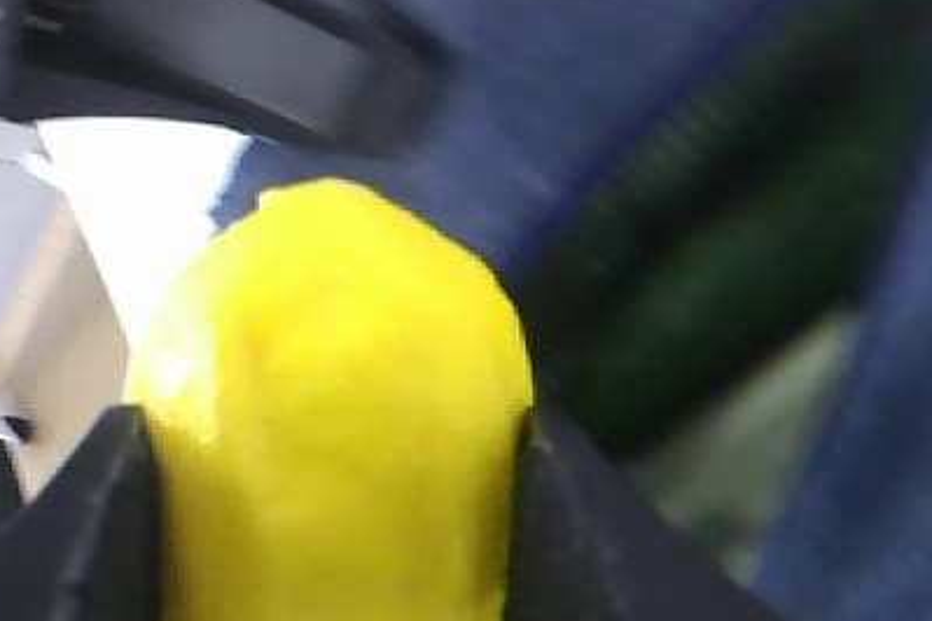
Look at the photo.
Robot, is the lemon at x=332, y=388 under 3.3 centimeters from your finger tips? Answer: Yes.
